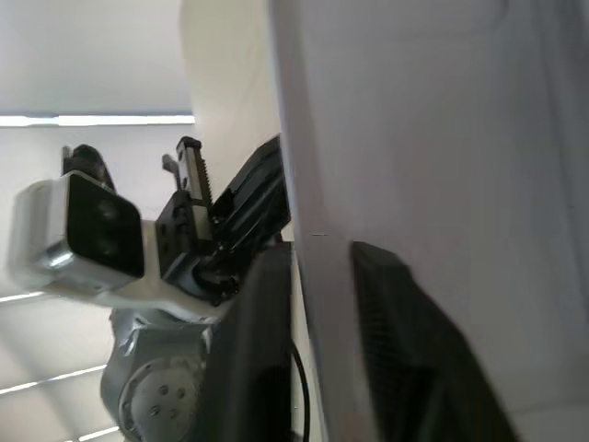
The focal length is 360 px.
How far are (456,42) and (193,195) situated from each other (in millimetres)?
122

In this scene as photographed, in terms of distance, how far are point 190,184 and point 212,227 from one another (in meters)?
0.02

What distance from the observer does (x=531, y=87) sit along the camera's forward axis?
120mm

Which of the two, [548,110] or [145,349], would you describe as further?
[145,349]

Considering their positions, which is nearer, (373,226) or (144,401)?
(373,226)

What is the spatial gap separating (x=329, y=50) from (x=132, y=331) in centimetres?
18.6

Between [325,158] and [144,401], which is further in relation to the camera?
[144,401]

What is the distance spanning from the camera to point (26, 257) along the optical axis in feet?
0.40

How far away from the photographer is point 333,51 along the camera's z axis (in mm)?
113

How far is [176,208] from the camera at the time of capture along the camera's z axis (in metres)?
0.17

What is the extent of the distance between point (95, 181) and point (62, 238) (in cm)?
3.1

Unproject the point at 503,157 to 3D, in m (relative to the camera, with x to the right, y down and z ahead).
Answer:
(0.069, -0.020, 0.116)

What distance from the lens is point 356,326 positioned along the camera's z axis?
0.303 ft

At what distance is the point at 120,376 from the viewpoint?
0.692 ft

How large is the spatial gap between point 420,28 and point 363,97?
1.25 inches

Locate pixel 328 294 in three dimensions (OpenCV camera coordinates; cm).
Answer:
(1.0, 1.9, 9.3)

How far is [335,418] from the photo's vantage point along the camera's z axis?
0.09 m

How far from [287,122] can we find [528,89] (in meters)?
0.08

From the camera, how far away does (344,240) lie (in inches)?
3.97

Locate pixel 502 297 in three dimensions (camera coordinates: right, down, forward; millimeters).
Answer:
(65, 24, 110)

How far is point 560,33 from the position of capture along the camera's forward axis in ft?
0.40
